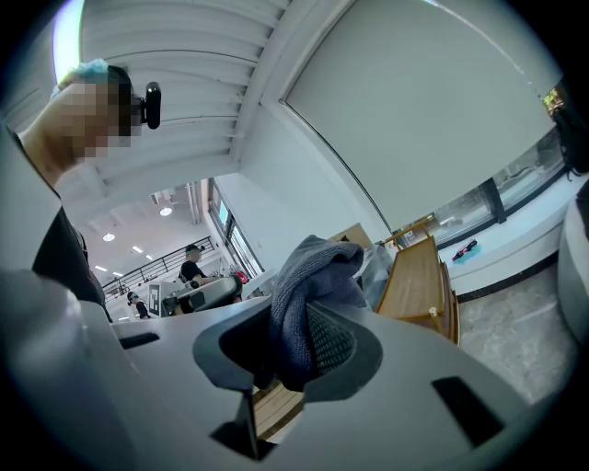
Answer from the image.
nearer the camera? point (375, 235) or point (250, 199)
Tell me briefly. Point (375, 235), by the look of it.
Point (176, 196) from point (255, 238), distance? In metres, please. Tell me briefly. Estimated: 5.12 m.
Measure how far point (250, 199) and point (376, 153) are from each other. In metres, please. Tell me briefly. I'd say 1.92 m.
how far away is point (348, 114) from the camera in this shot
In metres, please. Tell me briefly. I'd estimate 0.95 m.
